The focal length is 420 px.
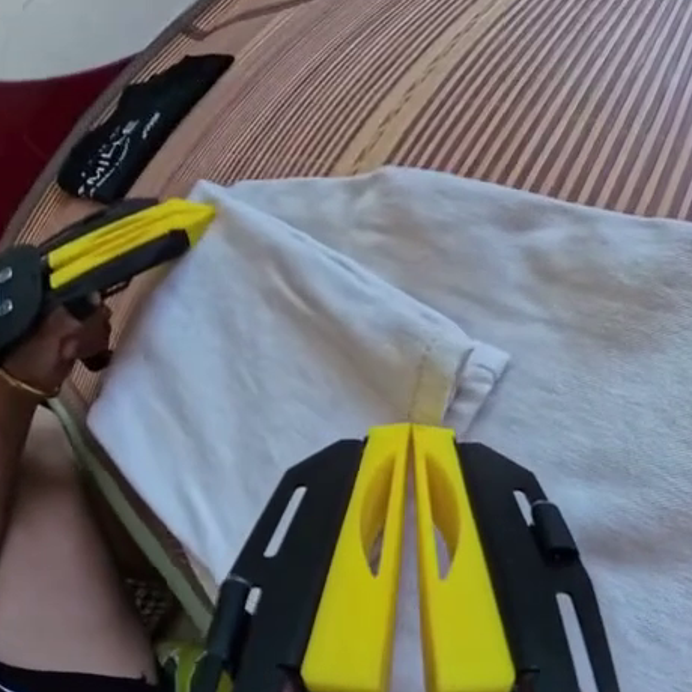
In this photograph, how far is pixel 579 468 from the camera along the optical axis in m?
0.18

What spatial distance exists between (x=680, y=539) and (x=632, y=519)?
2.7cm

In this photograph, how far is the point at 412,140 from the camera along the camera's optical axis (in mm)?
363

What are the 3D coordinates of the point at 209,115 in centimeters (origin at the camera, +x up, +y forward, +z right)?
(41.5, 69.8, -24.9)

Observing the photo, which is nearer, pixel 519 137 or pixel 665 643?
pixel 665 643

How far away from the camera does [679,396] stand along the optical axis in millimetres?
168

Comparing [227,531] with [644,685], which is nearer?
[644,685]

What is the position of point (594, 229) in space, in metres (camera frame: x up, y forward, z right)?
(0.074, 0.217, 0.141)

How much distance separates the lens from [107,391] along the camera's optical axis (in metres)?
0.43

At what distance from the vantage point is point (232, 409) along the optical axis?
328 millimetres

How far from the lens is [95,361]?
438mm

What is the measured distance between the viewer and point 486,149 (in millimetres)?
316

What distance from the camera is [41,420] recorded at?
594 millimetres

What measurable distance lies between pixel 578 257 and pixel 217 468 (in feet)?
0.96

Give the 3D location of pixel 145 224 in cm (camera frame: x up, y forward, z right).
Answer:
(12.0, 38.2, -19.2)

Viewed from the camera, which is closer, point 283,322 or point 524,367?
point 524,367

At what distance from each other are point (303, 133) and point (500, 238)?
1.059ft

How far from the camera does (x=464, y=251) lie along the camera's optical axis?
0.26 metres

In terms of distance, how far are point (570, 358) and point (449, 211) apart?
0.425 feet

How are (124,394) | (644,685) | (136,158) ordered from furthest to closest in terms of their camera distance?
(136,158) > (124,394) > (644,685)

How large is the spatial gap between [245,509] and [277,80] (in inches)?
24.09

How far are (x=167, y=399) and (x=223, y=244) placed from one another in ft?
0.48

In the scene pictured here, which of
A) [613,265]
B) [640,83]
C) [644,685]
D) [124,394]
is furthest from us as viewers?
[124,394]
